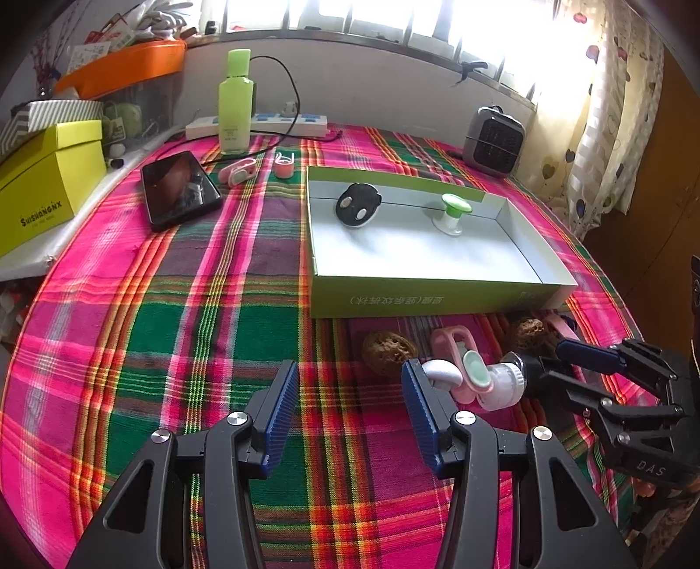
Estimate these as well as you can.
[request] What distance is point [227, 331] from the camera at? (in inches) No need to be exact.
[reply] Around 6 in
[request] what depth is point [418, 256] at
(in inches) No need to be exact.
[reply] Around 9 in
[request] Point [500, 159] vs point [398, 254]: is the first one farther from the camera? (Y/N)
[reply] Y
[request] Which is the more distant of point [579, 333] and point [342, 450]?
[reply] Point [579, 333]
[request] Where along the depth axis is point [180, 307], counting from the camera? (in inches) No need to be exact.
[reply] Around 6 in
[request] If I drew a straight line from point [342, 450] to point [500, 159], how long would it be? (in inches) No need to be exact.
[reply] Around 21 in
